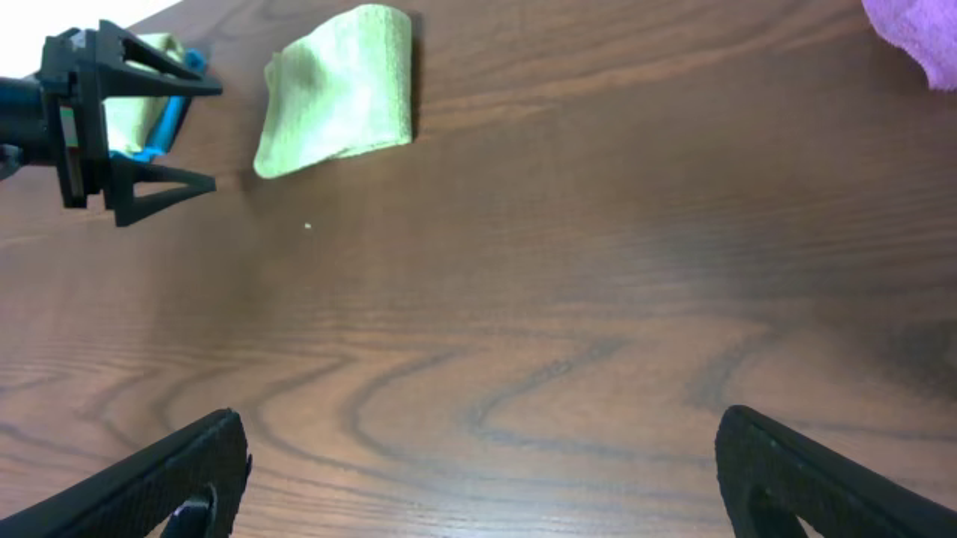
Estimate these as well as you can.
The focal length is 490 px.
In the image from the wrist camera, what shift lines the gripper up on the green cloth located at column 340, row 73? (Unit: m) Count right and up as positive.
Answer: [-0.120, +0.049]
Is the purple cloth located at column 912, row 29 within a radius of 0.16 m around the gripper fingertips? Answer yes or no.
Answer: no
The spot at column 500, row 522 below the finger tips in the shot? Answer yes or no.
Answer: yes
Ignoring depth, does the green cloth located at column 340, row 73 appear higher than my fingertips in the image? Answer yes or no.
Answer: yes
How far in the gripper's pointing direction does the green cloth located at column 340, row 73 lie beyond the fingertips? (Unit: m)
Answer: 0.382
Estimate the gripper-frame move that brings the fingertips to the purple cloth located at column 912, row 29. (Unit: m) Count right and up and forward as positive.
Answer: [+0.240, +0.080, +0.226]
